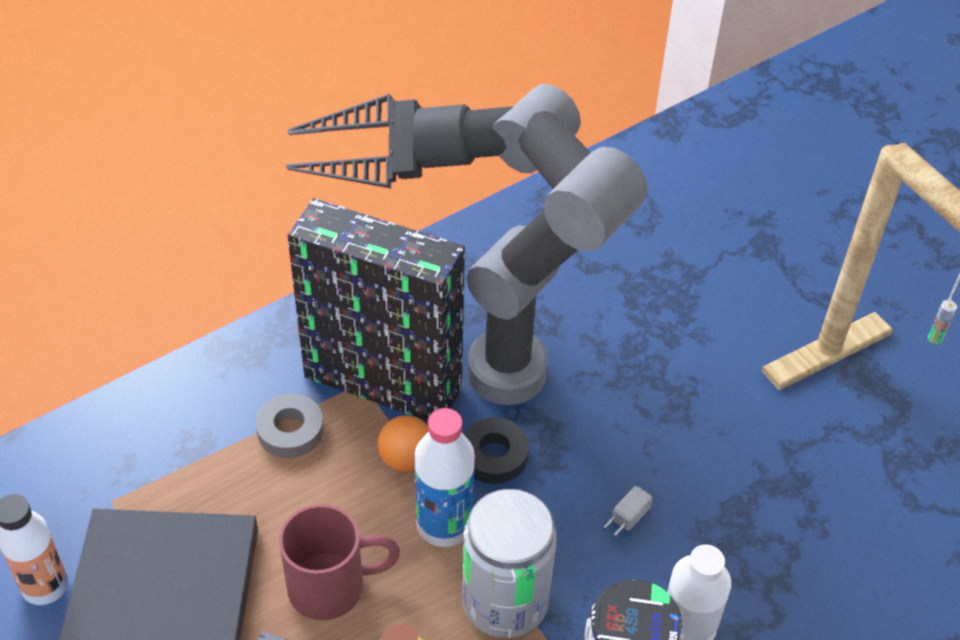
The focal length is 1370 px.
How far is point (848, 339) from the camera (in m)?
1.519
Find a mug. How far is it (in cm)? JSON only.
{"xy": [323, 549], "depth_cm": 133.1}
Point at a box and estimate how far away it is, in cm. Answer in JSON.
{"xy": [378, 308], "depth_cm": 133.9}
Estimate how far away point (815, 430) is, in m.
1.452
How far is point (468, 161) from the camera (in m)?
1.420
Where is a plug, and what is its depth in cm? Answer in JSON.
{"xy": [630, 509], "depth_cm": 135.8}
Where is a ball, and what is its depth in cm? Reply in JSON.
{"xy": [401, 442], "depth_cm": 136.6}
